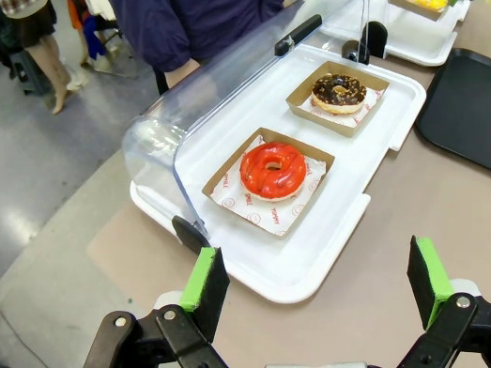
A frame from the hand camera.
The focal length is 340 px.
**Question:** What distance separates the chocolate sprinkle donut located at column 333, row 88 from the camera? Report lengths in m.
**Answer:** 0.578 meters

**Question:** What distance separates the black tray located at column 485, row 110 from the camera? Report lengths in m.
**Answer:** 0.581 meters

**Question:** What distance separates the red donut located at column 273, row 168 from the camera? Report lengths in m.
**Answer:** 0.467 meters

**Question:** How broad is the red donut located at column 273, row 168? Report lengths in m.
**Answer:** 0.088 meters

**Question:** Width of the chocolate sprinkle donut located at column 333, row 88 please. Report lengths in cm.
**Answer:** 9.2 centimeters

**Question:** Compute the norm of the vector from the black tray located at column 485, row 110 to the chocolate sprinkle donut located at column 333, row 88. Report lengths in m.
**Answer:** 0.304 meters

